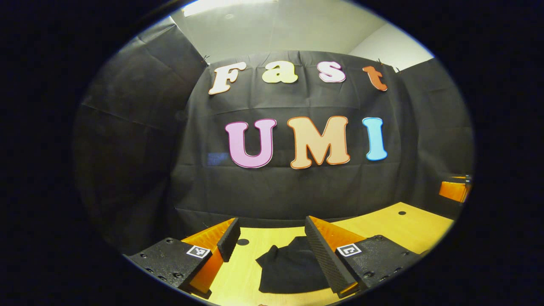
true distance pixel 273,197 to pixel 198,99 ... 88 centimetres.
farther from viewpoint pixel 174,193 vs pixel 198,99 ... Pixel 198,99.
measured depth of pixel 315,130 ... 65 centimetres.
